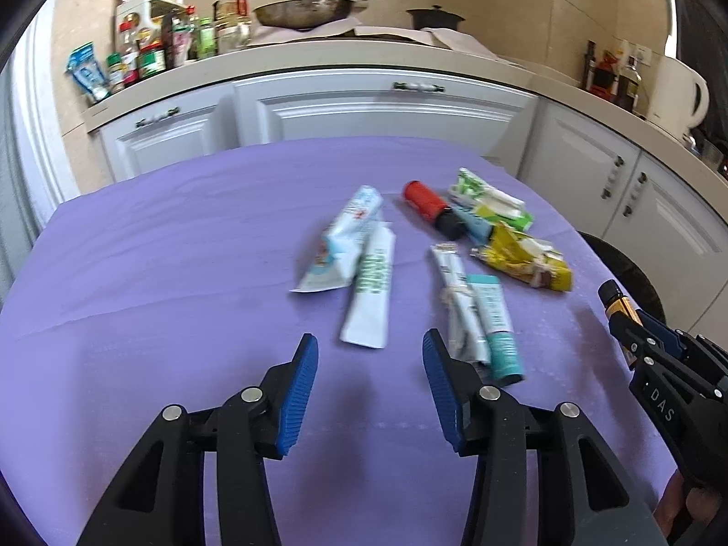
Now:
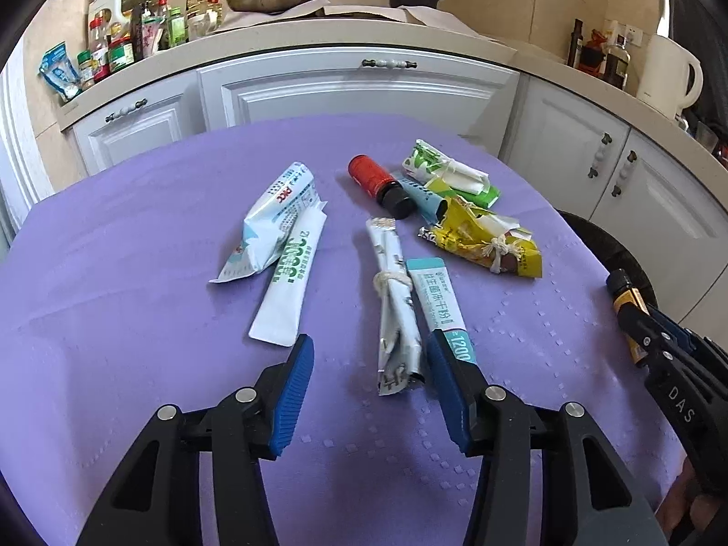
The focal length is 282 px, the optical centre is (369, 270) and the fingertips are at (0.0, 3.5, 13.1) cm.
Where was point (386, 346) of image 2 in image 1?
[455, 346]
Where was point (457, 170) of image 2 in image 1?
[498, 198]
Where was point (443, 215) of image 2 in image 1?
[492, 238]
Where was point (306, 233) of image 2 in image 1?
[382, 251]
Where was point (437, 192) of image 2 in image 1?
[485, 217]
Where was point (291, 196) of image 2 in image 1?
[365, 217]
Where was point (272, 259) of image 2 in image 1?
[353, 272]
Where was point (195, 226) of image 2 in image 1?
[261, 238]
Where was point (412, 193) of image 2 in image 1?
[463, 218]
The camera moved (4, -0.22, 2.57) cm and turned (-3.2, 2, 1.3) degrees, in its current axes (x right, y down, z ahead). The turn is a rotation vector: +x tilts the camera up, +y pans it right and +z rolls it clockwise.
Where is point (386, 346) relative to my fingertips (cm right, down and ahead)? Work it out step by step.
In image 1: (455, 346)
Lens distortion: too large to triangulate
Estimated depth ≈ 12.4 cm
Right of the camera = (x − centre x) × depth / focal length = (386 − 369) × 12.4 / 282 = 0.7 cm
Down from the camera = (y − centre y) × depth / focal length = (346 − 270) × 12.4 / 282 = 3.3 cm
From the fingertips = (right, down, depth) − fingertips = (0.7, 3.3, 12.4) − (0.0, 3.5, 13.1) = (0.7, -0.2, -0.7) cm
Between the fingers? yes
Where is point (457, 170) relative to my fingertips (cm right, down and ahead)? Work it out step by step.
In image 1: (498, 198)
Lens distortion: too large to triangulate
Estimated depth ≈ 21.6 cm
Right of the camera ≈ 7.3 cm
Down from the camera ≈ -8.3 cm
From the fingertips = (right, down, depth) − fingertips = (7.3, -8.3, 21.6) − (0.0, 3.5, 13.1) = (7.3, -11.8, 8.5) cm
Between the fingers? no
